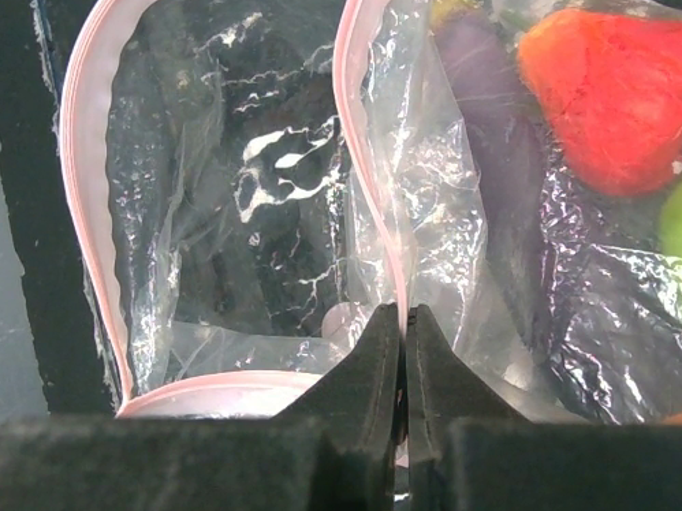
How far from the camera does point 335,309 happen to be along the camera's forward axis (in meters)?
0.280

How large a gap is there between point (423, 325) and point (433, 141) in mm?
59

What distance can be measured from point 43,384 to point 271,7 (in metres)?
0.249

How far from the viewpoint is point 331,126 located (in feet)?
0.941

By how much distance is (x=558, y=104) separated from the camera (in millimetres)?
181

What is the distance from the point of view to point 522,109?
19.0 centimetres

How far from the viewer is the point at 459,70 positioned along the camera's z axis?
0.199m

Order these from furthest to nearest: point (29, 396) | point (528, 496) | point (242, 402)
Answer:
1. point (29, 396)
2. point (242, 402)
3. point (528, 496)

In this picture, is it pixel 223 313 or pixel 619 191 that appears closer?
pixel 619 191

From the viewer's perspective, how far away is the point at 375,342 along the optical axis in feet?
0.375

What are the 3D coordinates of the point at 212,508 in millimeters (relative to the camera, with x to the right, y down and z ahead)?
(-7, 13, 32)

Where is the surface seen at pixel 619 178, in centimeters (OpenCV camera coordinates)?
(8.5, -2.3, 17.1)

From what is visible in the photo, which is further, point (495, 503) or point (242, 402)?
point (242, 402)

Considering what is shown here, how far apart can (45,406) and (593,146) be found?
331 mm

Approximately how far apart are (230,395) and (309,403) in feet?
0.250

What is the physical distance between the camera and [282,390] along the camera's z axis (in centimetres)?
15.3

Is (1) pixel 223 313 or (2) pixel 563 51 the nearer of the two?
(2) pixel 563 51

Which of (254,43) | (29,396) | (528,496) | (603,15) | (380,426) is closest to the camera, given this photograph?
(528,496)

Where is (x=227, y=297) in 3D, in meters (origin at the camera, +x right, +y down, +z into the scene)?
(-0.056, 0.021, 0.308)

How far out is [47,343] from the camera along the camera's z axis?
36.3 cm

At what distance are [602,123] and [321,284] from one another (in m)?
0.154

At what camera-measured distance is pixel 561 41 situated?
181 mm

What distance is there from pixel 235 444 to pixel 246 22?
29.6cm
